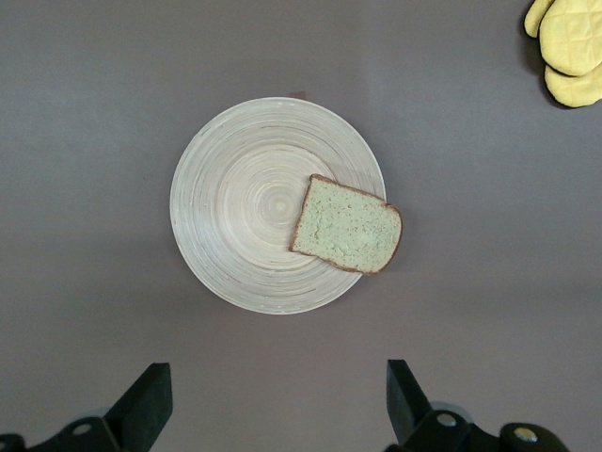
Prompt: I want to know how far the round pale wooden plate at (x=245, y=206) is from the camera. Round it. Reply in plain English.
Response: In this image, the depth of the round pale wooden plate at (x=245, y=206) is roughly 54 centimeters.

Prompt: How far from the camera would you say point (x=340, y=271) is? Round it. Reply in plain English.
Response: The depth at point (x=340, y=271) is 53 centimeters.

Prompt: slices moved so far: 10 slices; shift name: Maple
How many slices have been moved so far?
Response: 10 slices

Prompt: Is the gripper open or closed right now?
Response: The gripper is open, with its two fingers wide apart.

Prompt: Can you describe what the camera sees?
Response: A slice of bread rests on a round, pale plate with a ringed pattern, hanging slightly over its right edge. The plate sits on a plain grey surface, and a yellow quilted item is partly visible in the top right corner. Two dark gripper fingers show at the bottom of the view.

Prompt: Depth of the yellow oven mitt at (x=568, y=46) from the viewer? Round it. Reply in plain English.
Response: Relative to the camera, the yellow oven mitt at (x=568, y=46) sits at a depth of 47 centimeters.

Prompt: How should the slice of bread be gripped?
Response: Gently, so it isn't squashed or torn.

